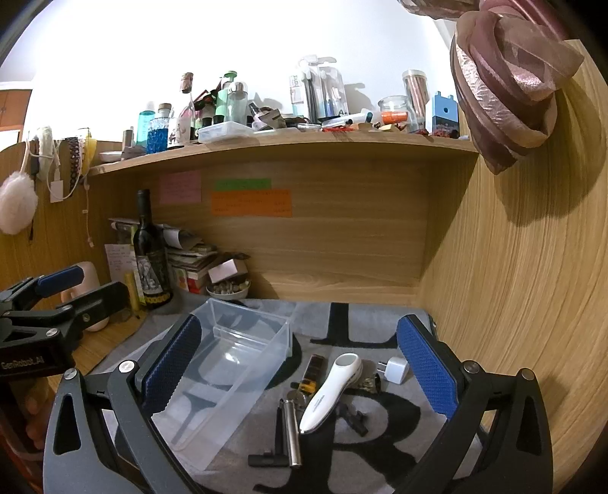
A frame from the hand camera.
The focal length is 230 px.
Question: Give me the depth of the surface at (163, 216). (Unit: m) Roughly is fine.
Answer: 0.59 meters

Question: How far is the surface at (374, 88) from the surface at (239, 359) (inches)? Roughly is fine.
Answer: 25 inches

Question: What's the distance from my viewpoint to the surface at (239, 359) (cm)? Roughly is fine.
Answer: 35 centimeters

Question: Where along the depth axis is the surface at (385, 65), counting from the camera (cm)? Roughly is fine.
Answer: 40 centimeters

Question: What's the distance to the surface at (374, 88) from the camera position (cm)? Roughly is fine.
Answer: 43 centimeters

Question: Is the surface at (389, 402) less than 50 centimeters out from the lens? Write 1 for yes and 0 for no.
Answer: 1

